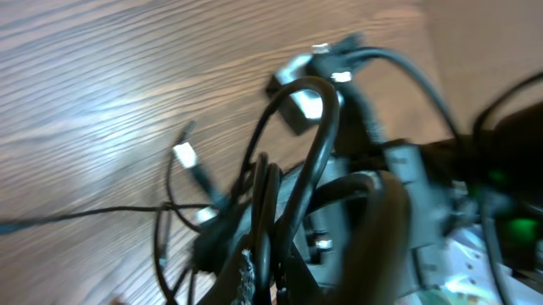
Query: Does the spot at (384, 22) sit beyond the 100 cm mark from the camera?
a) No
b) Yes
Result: a
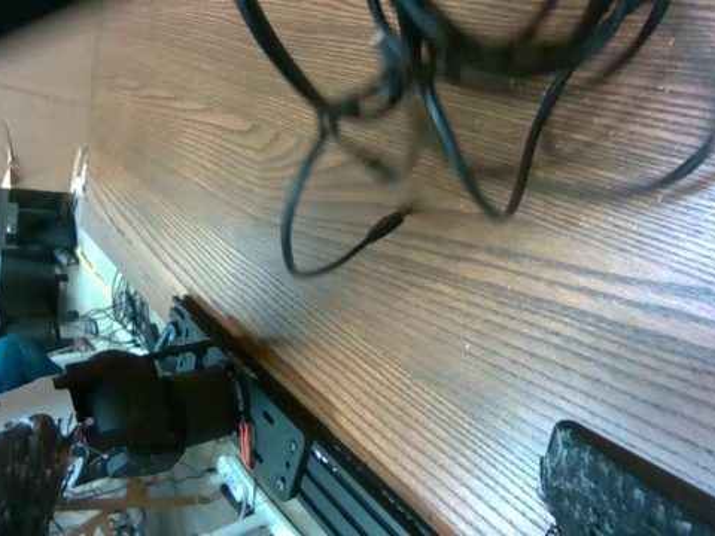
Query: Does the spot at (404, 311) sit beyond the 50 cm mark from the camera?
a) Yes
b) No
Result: b
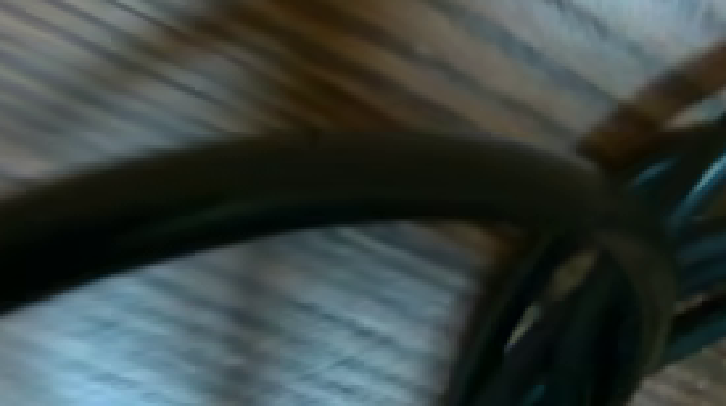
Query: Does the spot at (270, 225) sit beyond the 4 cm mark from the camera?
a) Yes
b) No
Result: a
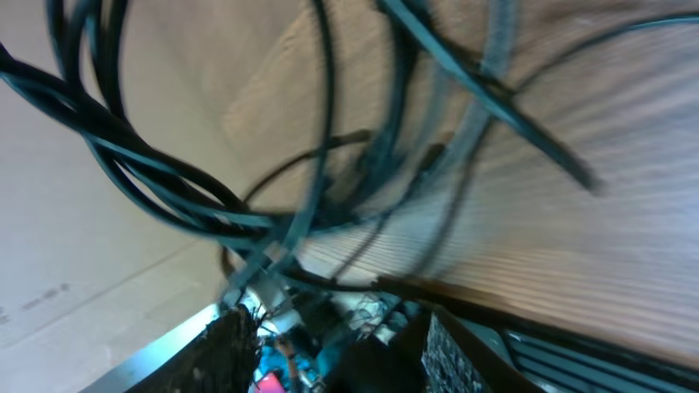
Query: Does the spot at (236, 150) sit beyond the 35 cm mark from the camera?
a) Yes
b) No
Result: a
